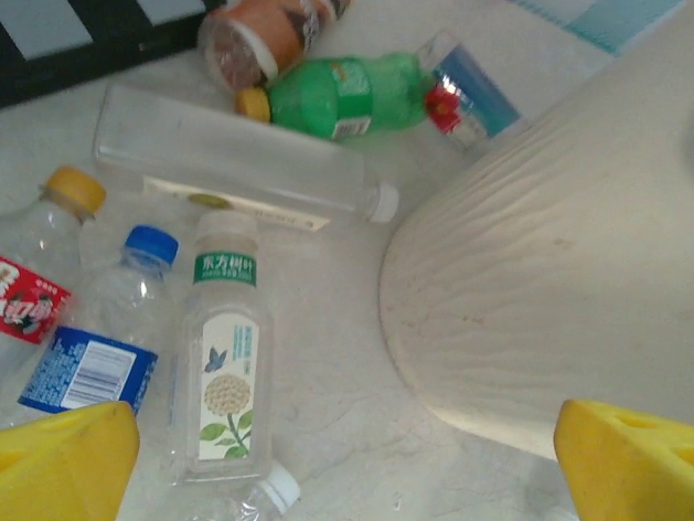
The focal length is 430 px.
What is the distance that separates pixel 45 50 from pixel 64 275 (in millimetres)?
138

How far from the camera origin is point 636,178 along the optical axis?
156 millimetres

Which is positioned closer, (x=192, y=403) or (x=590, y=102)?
(x=590, y=102)

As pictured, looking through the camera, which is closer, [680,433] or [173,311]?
[680,433]

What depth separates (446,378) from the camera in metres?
0.282

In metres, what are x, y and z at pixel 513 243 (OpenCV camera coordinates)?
(0.083, -0.009, 0.216)

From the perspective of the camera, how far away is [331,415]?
0.317 metres

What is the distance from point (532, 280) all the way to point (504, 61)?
377 millimetres

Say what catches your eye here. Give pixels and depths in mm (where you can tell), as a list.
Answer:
- flower-labelled bottle (225,381): 235 mm
- blue-capped bottle (100,348): 220 mm
- bin wall (547,272): 194 mm
- green bottle (343,96): 312 mm
- long clear bottle (233,165)

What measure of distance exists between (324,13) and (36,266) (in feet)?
0.899

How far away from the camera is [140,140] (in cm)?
25.3

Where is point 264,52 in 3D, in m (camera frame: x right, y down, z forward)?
(-0.057, -0.142, 0.294)

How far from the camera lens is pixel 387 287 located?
344 millimetres

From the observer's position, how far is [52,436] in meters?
0.072

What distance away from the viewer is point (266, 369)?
0.252m

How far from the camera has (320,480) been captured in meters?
0.304

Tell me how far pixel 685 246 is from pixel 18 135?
14.02 inches

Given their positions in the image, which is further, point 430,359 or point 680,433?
point 430,359
